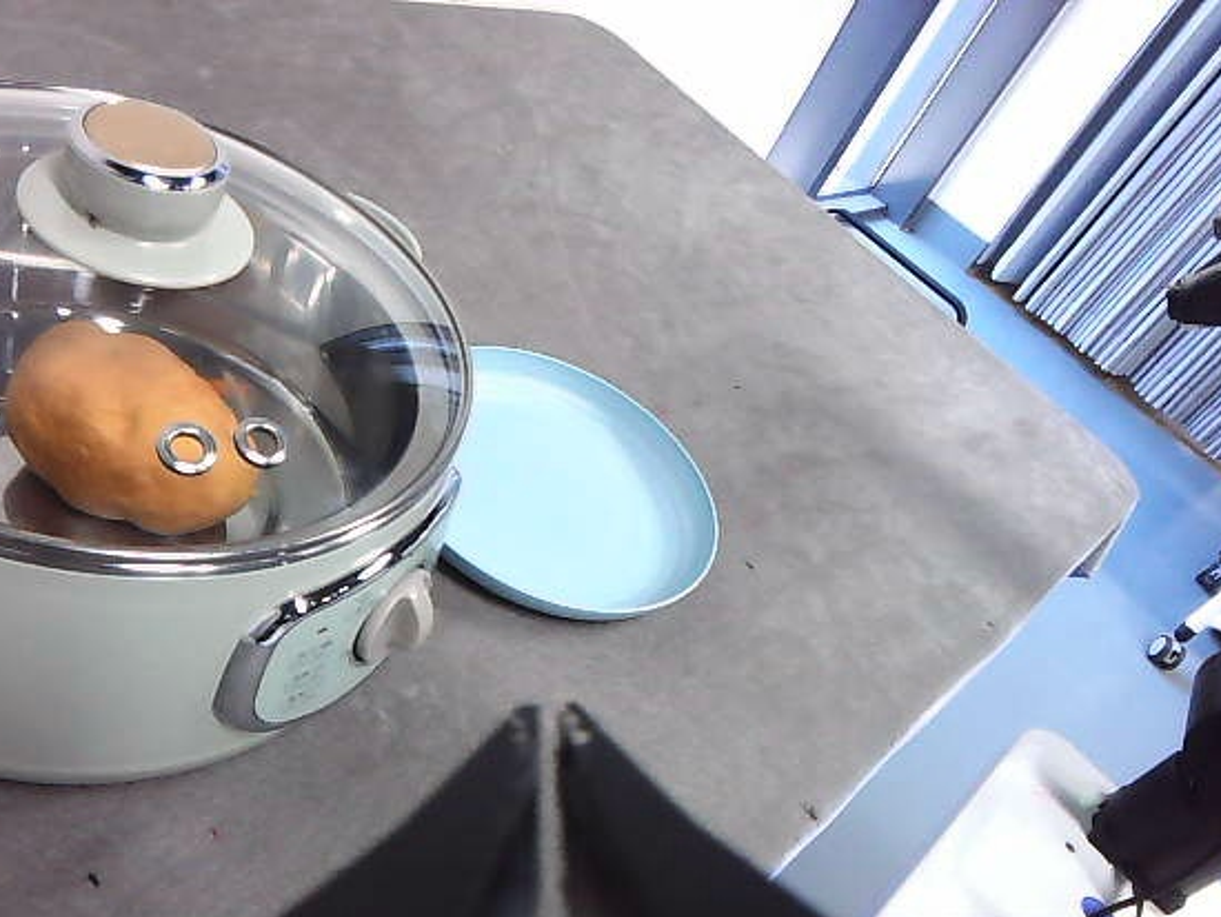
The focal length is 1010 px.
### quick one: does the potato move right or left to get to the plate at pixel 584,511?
Right

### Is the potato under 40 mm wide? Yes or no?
No

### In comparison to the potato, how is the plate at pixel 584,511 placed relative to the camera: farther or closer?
Farther

